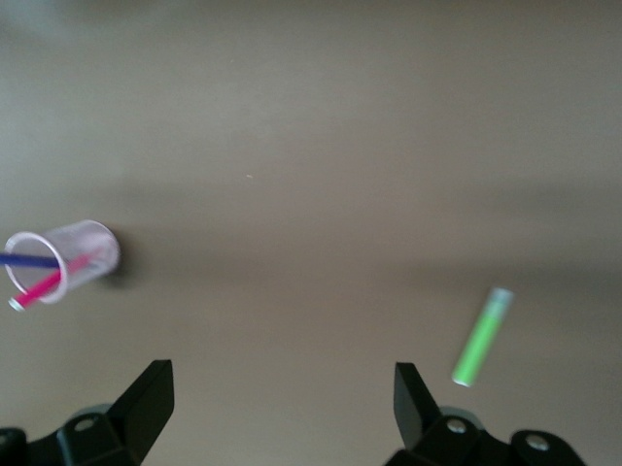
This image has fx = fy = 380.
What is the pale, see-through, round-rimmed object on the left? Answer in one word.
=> Cup
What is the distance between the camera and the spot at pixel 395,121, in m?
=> 0.416 m
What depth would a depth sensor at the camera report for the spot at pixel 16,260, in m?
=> 0.460 m
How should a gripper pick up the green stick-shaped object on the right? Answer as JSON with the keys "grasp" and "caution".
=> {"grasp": "Line the jaws up across its narrow width and close them near the middle of its length.", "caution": "Close gently, as it could roll or slip."}
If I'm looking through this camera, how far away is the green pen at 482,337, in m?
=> 0.443 m
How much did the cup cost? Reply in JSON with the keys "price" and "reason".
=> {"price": null, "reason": "The photo doesn't show what the cup cost, so I can't tell."}
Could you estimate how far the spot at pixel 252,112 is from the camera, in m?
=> 0.451 m
